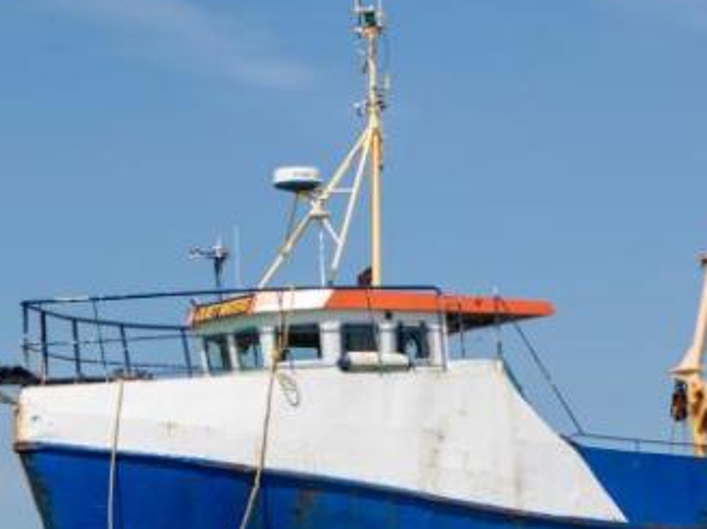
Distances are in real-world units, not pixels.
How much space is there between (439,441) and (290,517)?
2.29 metres

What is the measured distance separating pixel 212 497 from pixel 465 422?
361 centimetres

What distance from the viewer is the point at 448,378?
109 ft

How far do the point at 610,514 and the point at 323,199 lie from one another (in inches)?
255

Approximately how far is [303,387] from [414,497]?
204 centimetres

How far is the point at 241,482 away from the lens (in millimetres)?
31874

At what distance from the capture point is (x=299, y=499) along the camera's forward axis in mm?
32004

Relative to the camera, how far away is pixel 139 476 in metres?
32.2

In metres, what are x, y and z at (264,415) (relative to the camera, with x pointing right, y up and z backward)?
(-1.15, -1.97, -32.25)

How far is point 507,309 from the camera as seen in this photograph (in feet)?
113

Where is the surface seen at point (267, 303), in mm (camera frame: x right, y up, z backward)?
(-1161, -524, -33302)

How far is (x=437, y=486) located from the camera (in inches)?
1283

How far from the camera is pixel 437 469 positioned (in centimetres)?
3264

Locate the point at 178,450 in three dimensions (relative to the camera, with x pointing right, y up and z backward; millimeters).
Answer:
(-2277, -2427, -32150)

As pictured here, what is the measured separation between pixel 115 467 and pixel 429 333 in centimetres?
470

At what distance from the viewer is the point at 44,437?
1290 inches

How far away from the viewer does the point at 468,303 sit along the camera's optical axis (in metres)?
34.1
